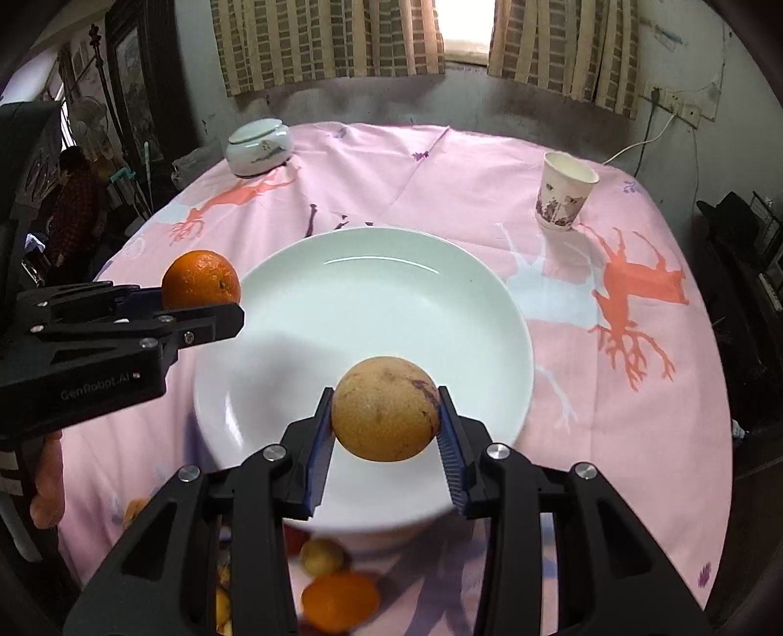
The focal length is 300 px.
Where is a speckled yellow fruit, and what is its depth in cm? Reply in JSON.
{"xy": [384, 402], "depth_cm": 9.7}
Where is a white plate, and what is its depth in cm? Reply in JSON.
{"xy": [338, 299], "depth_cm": 26.6}
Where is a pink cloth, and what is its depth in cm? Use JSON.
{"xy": [629, 394], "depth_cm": 18.6}
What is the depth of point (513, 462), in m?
0.07
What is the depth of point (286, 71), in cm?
82.2
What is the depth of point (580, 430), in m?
0.18
